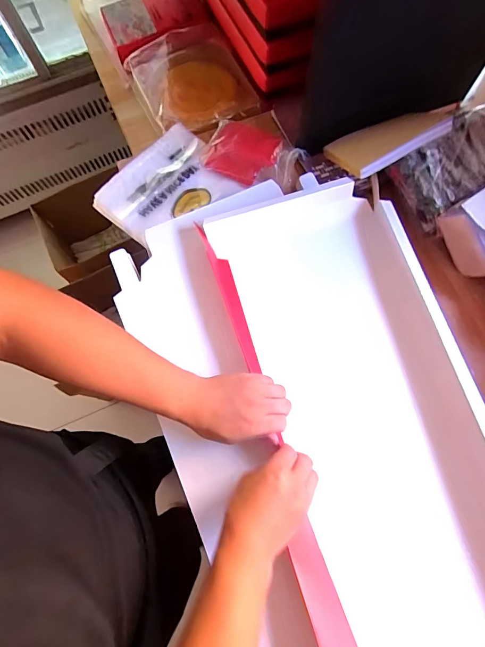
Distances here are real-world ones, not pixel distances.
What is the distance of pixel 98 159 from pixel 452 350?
1.33 m

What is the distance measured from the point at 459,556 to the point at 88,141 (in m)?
1.51

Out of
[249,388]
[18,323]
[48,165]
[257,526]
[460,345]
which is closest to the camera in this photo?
[18,323]

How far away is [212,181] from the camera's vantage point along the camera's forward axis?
553 millimetres

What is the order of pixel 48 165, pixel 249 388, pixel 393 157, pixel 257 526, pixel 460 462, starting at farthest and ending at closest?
pixel 48 165
pixel 460 462
pixel 393 157
pixel 249 388
pixel 257 526

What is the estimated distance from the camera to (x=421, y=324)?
632mm

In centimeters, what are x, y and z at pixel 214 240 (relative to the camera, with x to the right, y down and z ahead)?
(-4.3, -12.5, 51.3)

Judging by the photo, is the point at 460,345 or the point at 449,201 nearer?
the point at 449,201

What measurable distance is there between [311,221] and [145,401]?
0.35 m

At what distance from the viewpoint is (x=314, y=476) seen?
0.38 metres

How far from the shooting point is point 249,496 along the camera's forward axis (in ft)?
1.09

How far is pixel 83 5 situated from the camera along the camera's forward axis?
765 mm

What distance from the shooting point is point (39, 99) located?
106.5 centimetres

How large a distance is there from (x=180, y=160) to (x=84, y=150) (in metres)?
0.91

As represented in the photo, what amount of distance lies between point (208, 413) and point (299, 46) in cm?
57.8

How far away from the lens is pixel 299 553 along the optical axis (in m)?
0.38

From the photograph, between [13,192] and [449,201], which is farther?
[13,192]

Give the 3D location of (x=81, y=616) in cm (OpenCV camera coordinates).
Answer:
(-11.7, 21.3, 25.0)

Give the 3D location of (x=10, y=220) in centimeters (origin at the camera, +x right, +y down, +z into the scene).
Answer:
(-91.4, -40.8, 135.4)

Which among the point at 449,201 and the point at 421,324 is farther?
the point at 421,324

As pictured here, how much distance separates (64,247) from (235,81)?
3.089ft

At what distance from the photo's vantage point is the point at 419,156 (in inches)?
18.90

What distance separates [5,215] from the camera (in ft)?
4.38
